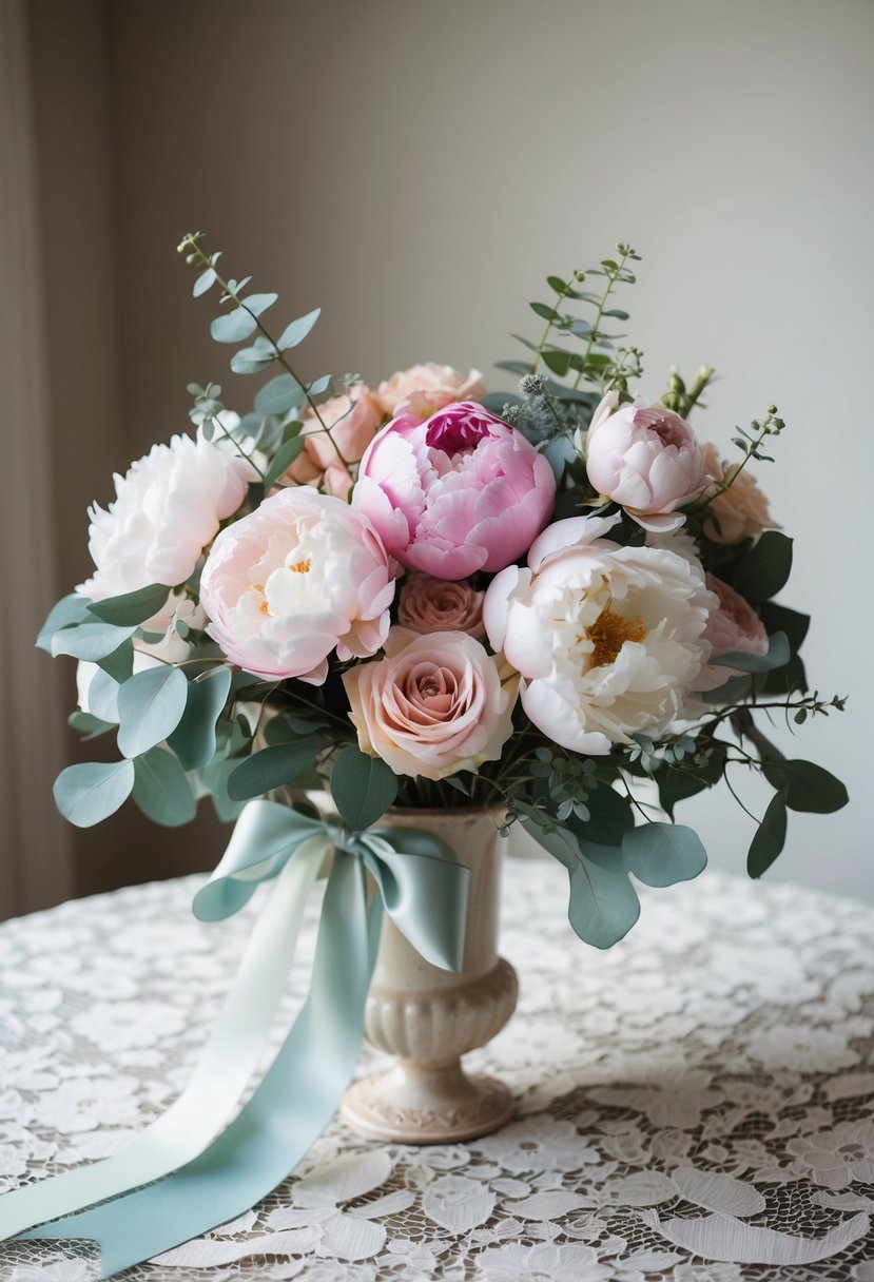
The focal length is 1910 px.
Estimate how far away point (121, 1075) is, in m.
1.190
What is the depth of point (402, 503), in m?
0.984
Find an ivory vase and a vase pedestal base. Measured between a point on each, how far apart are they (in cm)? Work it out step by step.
Ivory vase: pixel (439, 1008), depth ≈ 110.5 cm
Vase pedestal base: pixel (426, 1104), depth ≈ 112.4 cm
Gap across the image ≈ 6.1 cm
Depth gap = 112.4 − 110.5 = 1.9 cm
Distance = √(gap across the image² + depth gap²) = √(6.1² + 1.9²) = 6.4 cm
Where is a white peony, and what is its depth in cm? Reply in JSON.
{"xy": [599, 635], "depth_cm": 96.9}
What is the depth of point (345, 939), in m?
1.098
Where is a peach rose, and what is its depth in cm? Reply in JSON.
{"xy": [431, 704], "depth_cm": 96.7}
